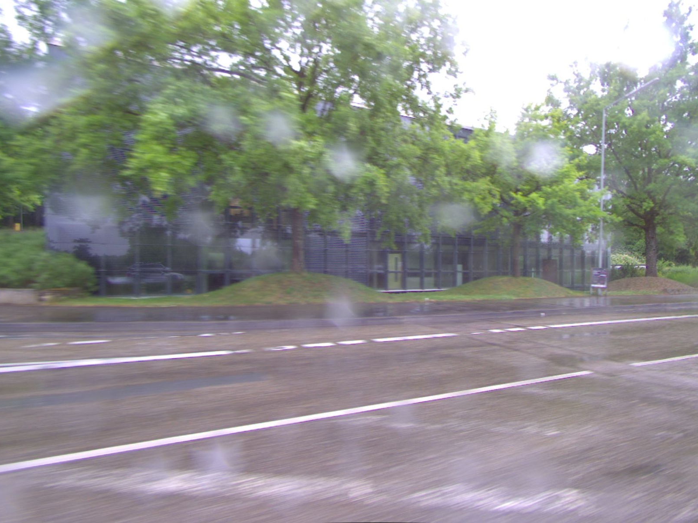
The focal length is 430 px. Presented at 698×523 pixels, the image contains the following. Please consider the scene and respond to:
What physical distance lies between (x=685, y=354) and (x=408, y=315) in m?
5.88

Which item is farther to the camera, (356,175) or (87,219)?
(87,219)

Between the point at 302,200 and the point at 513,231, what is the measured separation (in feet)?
41.7

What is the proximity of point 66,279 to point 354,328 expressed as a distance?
10088mm

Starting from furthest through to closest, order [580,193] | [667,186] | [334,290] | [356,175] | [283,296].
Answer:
[667,186], [580,193], [334,290], [283,296], [356,175]

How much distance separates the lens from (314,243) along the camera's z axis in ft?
78.3

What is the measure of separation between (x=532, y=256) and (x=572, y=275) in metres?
4.91

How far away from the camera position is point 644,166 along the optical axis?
24800mm

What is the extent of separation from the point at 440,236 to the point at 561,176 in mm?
10348

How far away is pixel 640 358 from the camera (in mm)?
6542

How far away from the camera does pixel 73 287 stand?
13901 millimetres

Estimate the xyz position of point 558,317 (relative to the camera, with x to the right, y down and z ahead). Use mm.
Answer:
(5628, 1450, 11178)

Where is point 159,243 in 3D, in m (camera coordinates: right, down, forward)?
(-8.71, -0.79, 20.57)

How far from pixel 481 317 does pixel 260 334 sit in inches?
256

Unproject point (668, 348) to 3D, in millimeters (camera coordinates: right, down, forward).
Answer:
(5750, 1500, 7328)

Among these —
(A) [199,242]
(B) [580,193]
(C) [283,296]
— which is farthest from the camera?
(A) [199,242]

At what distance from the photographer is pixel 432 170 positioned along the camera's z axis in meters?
14.1

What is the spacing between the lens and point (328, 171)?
41.6ft

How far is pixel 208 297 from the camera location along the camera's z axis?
13.4 metres

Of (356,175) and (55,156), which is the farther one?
(55,156)

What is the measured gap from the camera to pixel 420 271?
1063 inches

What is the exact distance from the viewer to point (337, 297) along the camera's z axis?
14.2 m

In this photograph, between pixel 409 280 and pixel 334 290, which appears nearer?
pixel 334 290
